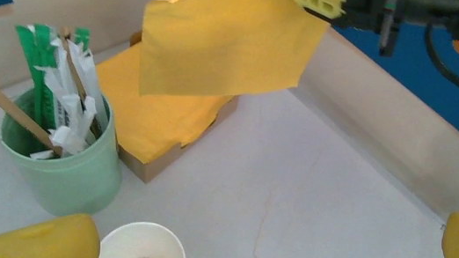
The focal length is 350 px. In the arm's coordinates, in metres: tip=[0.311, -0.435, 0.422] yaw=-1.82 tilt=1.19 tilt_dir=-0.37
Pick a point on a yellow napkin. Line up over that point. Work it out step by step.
Yellow napkin: at (224, 37)
Where the gripper would land: below the image
Offset right in the image: about -0.009 m
Offset up in the image: about 0.214 m
Image right, in the arm's axes = (cos(yaw), sin(yaw)) = (cos(-1.82), sin(-1.82)) = (-0.247, -0.969)
Image up, in the arm's axes = (-sin(yaw), cos(yaw)) = (0.969, -0.247)
Move = offset right * image right + offset up * image up = -0.009 * (-0.247, -0.969) + 0.214 * (0.969, -0.247) = (0.210, -0.044) m
Goal = tip + move = (0.311, -0.435) + (0.210, -0.044) = (0.521, -0.479) m
Length of the move = sqrt(0.210^2 + (-0.044)^2) = 0.215 m
Lined up before moving (within 0.02 m)? 0.215 >= 0.02, so no
